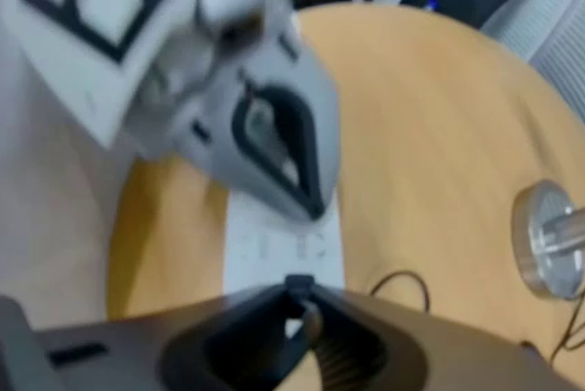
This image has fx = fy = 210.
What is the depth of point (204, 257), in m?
0.172
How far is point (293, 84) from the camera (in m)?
0.122
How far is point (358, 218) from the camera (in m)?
0.185
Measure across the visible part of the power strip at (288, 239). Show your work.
True size ≈ 9.4 cm
Opposite edges: (225, 243), (340, 237)
Size in the image = √((340 - 225)² + (243 - 237)²) = 115 px
